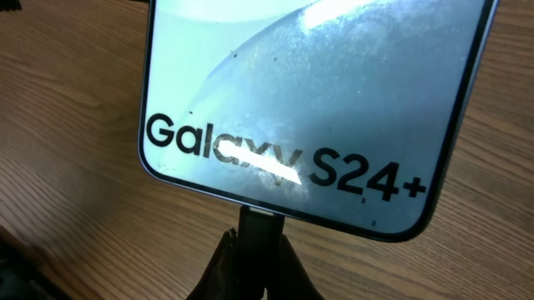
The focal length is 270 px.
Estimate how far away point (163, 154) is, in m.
0.070
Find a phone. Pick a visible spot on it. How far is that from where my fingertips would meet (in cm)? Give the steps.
Where the fingertips would meet: pixel (264, 248), depth ≈ 9.5 cm
Phone: pixel (306, 92), depth ≈ 6.1 cm
Ahead = object depth - fingertip depth = 6.1 - 9.5 = -3.4 cm
Right of the fingertips ≈ 1.0 cm
Down from the fingertips ≈ -4.8 cm
Distance = sqrt(ahead^2 + right^2 + down^2) = sqrt((-3.4)^2 + 1.0^2 + (-4.8)^2) = 6.0 cm
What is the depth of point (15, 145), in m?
0.365
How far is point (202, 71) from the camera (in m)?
0.065
